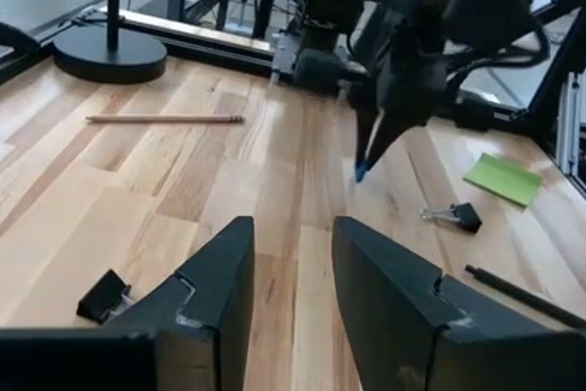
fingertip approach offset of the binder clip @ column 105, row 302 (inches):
6.0
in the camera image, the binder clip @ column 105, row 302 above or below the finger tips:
below
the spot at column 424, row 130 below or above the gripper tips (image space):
above
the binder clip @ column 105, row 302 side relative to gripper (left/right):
left
